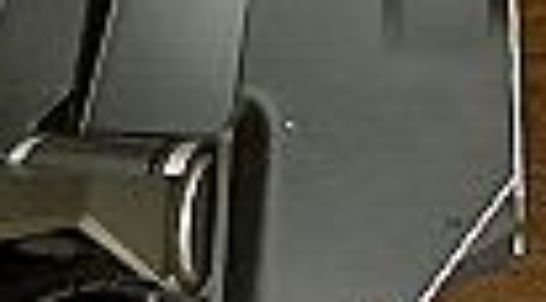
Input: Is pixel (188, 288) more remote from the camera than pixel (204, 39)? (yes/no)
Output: No
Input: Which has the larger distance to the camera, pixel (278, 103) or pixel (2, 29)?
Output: Pixel (2, 29), by depth.
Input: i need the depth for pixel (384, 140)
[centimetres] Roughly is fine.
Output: Approximately 42 cm.
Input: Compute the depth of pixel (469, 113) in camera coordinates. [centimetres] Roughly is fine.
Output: Its depth is about 41 cm.
